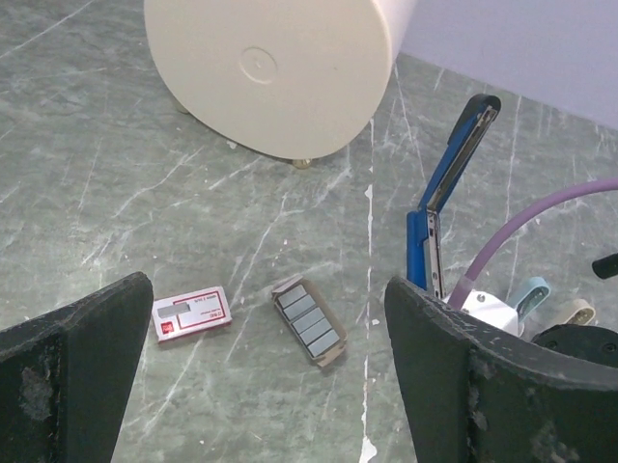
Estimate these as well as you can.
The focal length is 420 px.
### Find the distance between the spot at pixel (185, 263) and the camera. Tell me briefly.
Relative to the camera, the spot at pixel (185, 263) sits at a depth of 0.408 metres.

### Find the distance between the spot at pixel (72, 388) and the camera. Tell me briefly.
Relative to the camera, the spot at pixel (72, 388) sits at a depth of 0.090 metres.

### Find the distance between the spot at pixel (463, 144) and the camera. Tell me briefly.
Relative to the camera, the spot at pixel (463, 144) sits at a depth of 0.466 metres.

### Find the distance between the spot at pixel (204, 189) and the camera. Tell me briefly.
Relative to the camera, the spot at pixel (204, 189) sits at a depth of 0.451 metres.

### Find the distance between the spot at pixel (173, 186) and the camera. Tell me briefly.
Relative to the camera, the spot at pixel (173, 186) sits at a depth of 0.440 metres.

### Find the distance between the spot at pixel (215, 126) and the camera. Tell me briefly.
Relative to the camera, the spot at pixel (215, 126) sits at a depth of 0.466 metres.

